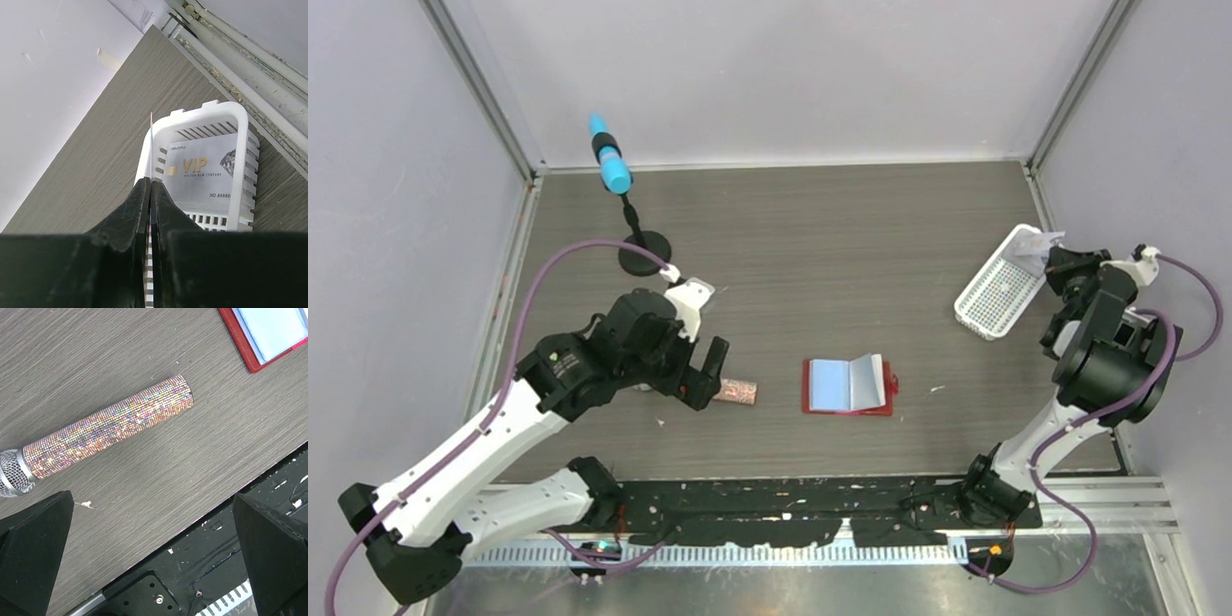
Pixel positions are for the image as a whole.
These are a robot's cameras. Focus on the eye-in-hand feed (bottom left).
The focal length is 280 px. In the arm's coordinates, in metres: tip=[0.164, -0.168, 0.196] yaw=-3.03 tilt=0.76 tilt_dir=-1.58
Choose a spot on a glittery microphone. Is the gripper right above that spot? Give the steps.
Glittery microphone: at (106, 426)
Going straight down, the gripper lands at: (136, 460)
Offset right in the picture ≈ -0.033 m
Offset up in the picture ≈ 0.040 m
Picture right, in the arm's axes = (cos(yaw), sin(yaw)) = (cos(-3.03), sin(-3.03)) = (-0.994, -0.111)
Picture up, in the arm's axes = (-sin(yaw), cos(yaw)) = (0.111, -0.994)
Move = offset right × picture right + offset up × picture up = -0.033 × (-0.994, -0.111) + 0.040 × (0.111, -0.994) = (0.037, -0.036) m
Target = tip + move = (0.164, -0.168) + (0.037, -0.036) = (0.201, -0.204) m
Length of the move = √(0.037² + (-0.036)²) = 0.052 m
Lined up (within 0.02 m)? 0.052 ≥ 0.02, so no
